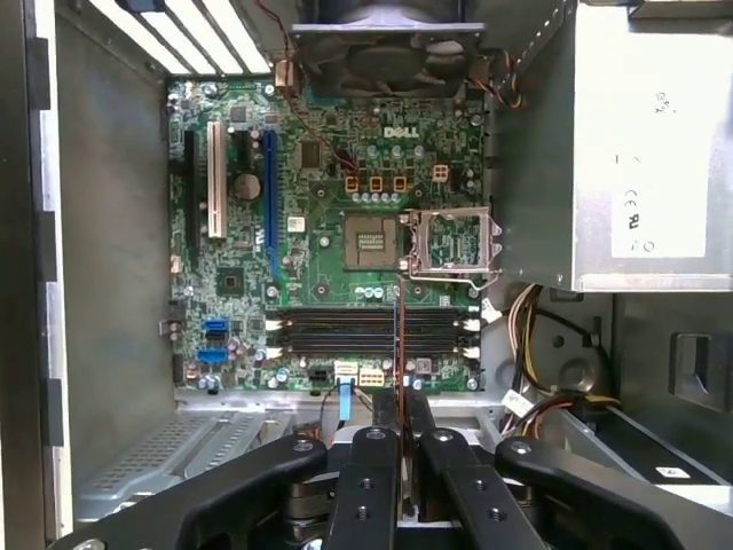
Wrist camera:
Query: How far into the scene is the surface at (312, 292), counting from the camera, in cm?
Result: 35.3 centimetres
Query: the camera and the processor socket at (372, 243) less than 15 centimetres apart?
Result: no
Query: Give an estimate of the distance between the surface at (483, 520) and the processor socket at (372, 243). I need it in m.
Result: 0.282 metres
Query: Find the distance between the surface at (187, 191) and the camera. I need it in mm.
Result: 345 millimetres
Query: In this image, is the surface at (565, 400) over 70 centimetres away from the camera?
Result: no
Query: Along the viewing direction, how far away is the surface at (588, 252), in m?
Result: 0.207 metres
